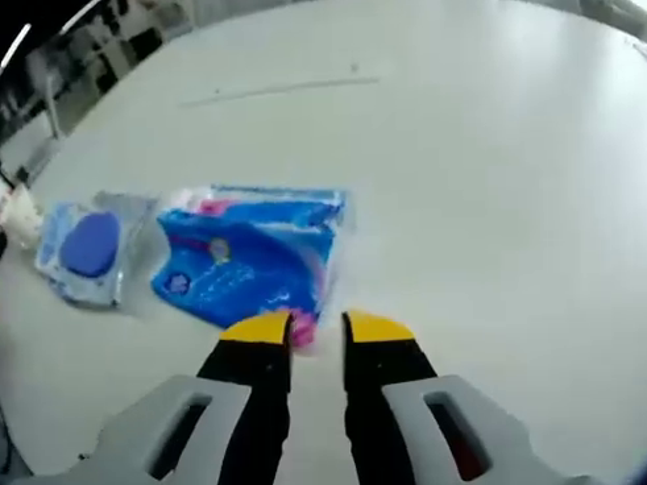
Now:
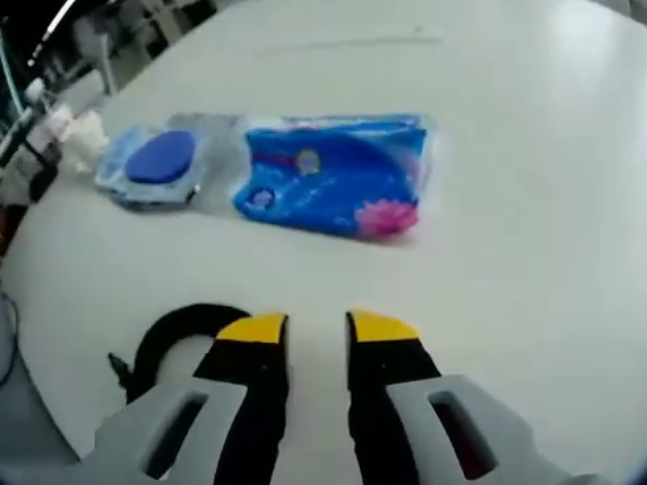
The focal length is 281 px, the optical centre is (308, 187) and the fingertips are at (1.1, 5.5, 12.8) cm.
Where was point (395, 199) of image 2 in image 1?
[299, 307]
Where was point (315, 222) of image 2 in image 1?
[226, 318]
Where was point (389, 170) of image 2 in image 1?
[296, 270]
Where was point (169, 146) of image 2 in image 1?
[95, 232]
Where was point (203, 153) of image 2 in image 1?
[126, 238]
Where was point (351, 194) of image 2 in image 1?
[258, 291]
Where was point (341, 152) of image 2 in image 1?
[249, 244]
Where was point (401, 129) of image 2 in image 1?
[310, 228]
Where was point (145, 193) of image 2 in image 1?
[78, 287]
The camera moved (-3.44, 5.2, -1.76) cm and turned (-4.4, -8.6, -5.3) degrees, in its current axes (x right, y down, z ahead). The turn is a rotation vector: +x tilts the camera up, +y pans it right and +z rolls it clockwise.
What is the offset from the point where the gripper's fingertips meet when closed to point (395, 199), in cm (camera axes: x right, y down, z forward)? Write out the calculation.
In image 1: (299, 307)
Lens distortion: too large to triangulate
Depth by eye ≈ 16.2 cm
Right of the camera ≈ 5.3 cm
Down from the camera ≈ 0.7 cm
Offset = (right, down, depth) − fingertips = (5.3, 0.7, 16.2) − (1.1, 5.5, 12.8) = (4.2, -4.8, 3.4) cm
Between the fingers? no
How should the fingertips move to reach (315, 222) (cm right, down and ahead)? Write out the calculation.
In image 1: (226, 318)
Lens distortion: too large to triangulate
Depth by eye ≈ 17.6 cm
Right of the camera = (x − centre x) × depth / focal length = (315 − 308) × 17.6 / 281 = 0.4 cm
Down from the camera = (y − centre y) × depth / focal length = (222 − 187) × 17.6 / 281 = 2.2 cm
Offset = (right, down, depth) − fingertips = (0.4, 2.2, 17.6) − (1.1, 5.5, 12.8) = (-0.7, -3.3, 4.8) cm
Between the fingers? no
